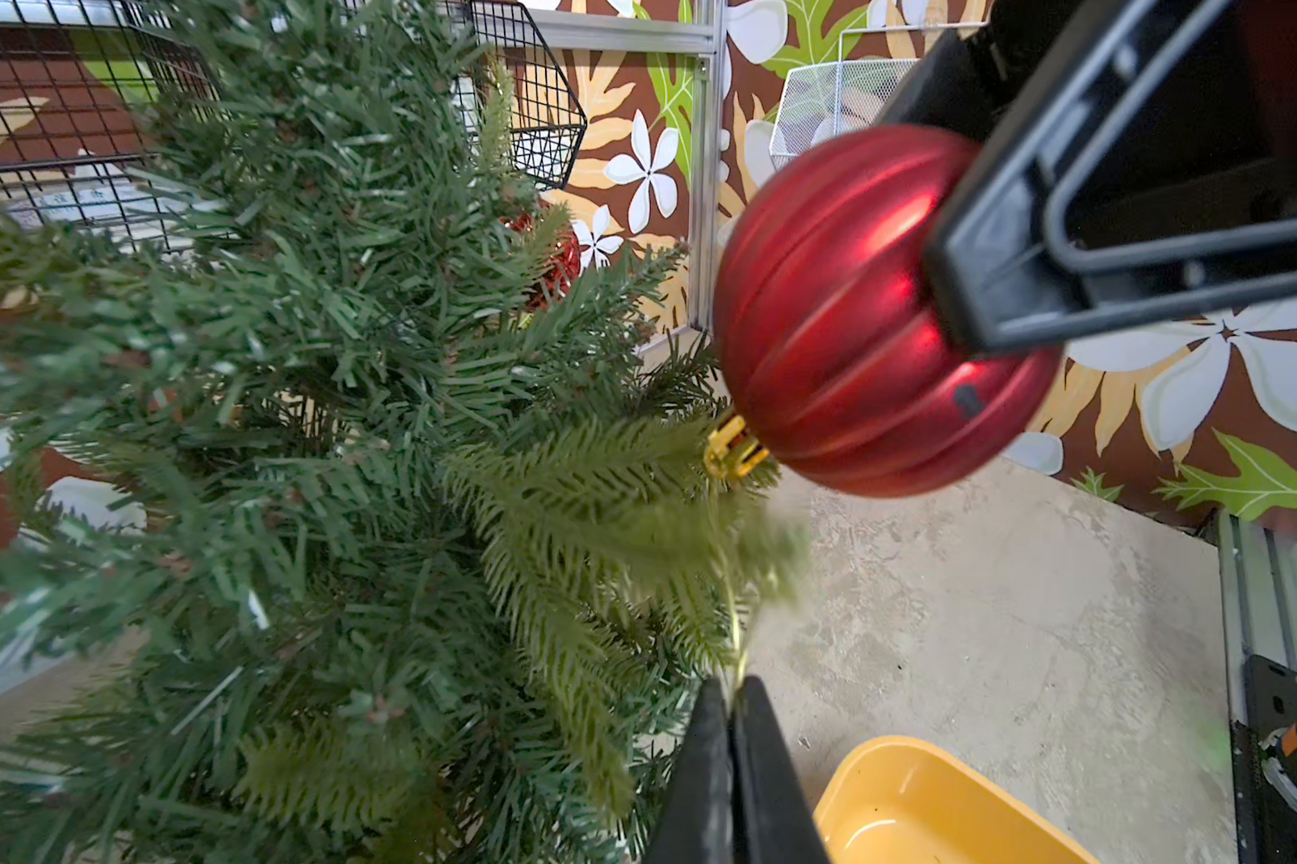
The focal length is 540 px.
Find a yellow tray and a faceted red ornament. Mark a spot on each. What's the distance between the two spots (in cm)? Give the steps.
Yellow tray: at (918, 827), depth: about 32.9 cm
Faceted red ornament: at (858, 396), depth: about 7.3 cm
Difference in the image plane: about 26.1 cm
Depth difference = 32.9 - 7.3 = 25.6 cm
Distance = sqrt(difference in the image plane^2 + depth difference^2) = sqrt(26.1^2 + 25.6^2) = 36.6 cm
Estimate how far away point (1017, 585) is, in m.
0.50
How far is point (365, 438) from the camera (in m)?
0.16
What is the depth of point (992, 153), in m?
0.06
